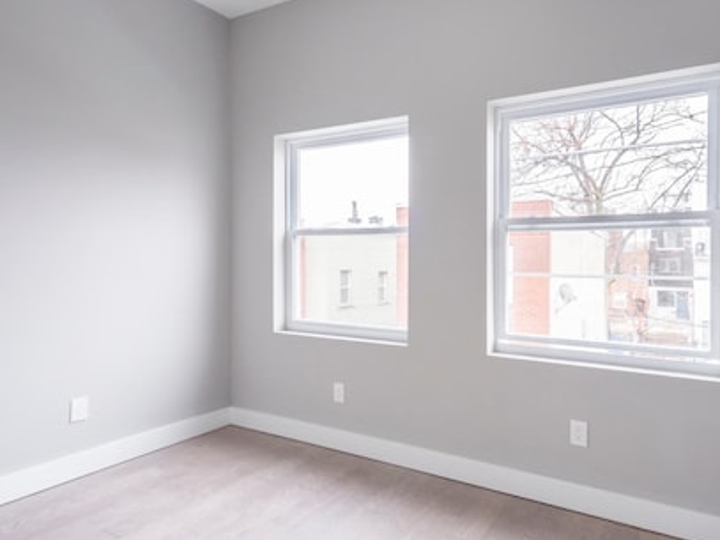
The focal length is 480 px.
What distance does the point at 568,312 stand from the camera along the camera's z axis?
7.62ft

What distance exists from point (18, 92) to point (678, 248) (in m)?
3.33

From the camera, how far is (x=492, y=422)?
2443 millimetres

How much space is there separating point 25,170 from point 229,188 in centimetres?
124

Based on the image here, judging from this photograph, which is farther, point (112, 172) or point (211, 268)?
point (211, 268)

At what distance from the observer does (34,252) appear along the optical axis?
2.74m

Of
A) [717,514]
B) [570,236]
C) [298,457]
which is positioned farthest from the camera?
[298,457]

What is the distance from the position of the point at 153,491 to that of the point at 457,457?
160cm

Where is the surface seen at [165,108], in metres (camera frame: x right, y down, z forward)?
(-1.23, -1.04, 3.30)

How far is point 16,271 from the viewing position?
105 inches

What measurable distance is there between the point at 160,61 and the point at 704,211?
10.7 ft

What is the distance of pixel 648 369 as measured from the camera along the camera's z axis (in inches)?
80.5

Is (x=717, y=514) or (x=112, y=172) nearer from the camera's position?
(x=717, y=514)

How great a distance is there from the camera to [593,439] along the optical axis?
2119 mm

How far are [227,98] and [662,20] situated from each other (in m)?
2.85

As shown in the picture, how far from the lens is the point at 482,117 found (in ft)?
8.13

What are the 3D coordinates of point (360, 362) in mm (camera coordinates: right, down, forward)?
(24, 573, 2994)

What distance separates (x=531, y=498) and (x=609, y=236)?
1.37 meters

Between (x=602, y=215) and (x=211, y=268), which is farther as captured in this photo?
(x=211, y=268)

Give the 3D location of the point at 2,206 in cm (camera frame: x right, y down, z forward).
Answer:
(-173, -31, 263)

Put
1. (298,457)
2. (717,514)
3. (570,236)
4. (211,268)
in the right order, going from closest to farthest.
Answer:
(717,514)
(570,236)
(298,457)
(211,268)

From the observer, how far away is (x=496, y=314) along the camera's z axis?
2538 mm

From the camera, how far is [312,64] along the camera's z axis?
126 inches
